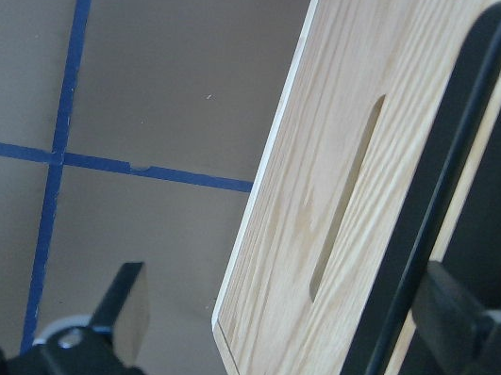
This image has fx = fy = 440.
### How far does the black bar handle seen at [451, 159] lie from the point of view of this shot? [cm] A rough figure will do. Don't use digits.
Twelve centimetres

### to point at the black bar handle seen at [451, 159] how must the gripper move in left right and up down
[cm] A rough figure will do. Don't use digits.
Right: five centimetres, up: five centimetres

